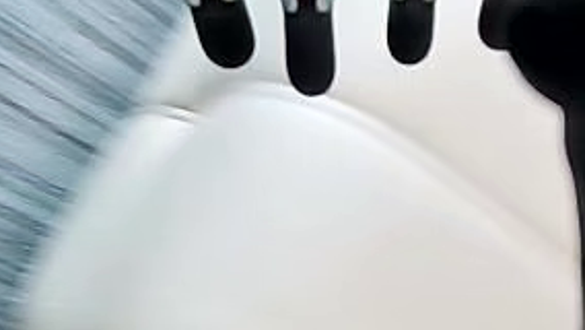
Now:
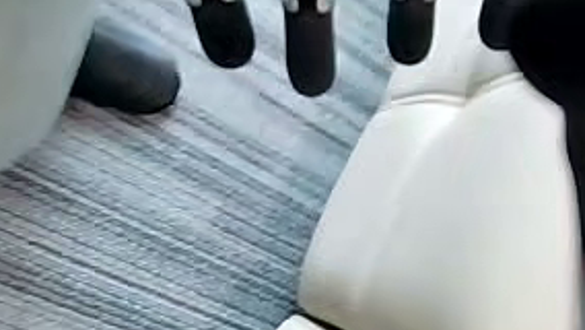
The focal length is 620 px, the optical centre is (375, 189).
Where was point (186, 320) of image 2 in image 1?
out of view
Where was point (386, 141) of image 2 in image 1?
[123, 154]
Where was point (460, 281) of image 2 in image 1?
out of view
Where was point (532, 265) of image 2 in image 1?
[186, 315]
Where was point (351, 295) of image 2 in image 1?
out of view
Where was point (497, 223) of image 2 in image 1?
[160, 264]
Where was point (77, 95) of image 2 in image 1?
out of view
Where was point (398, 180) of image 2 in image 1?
[119, 201]
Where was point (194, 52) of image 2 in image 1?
out of view
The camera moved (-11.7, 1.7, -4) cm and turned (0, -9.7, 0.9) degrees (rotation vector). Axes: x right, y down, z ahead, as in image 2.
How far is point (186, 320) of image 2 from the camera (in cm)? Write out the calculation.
In image 1: out of view, so can't triangulate
Estimated depth ≈ 58.4 cm
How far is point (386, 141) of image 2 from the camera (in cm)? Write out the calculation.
In image 1: (123, 154)
Lens distortion: small
Corrected for the turn = (123, 154) rotated by (0, 9.7, -0.9) degrees = (238, 159)
Shift in x = 238 − 386 = -148 px
Pixels from centre = 238 − 375 = -137 px
Depth = (focal length × move right − pixels from centre × move ahead) / shift = (620 × (-11.7) − (-137) × (-4)) / (-148) = (-7254 − 548) / (-148) = -7802 / (-148) = 52.7 cm
